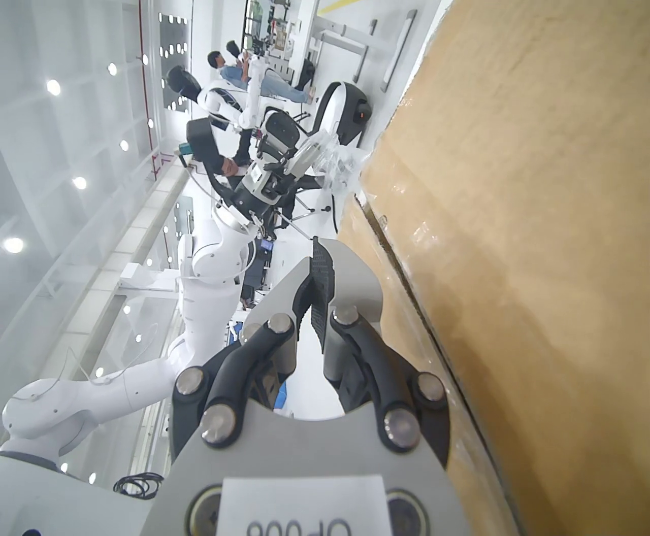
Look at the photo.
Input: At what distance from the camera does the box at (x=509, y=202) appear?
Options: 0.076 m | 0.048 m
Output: 0.076 m
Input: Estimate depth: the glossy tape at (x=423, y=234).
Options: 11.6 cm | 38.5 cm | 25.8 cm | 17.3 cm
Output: 11.6 cm
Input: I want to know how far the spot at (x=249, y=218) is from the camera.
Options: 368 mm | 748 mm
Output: 368 mm
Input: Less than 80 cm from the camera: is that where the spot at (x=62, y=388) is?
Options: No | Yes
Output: Yes
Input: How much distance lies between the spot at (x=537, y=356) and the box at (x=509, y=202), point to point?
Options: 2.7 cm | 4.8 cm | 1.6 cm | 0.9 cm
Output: 4.8 cm
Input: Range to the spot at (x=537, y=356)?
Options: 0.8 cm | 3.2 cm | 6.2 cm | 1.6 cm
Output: 6.2 cm
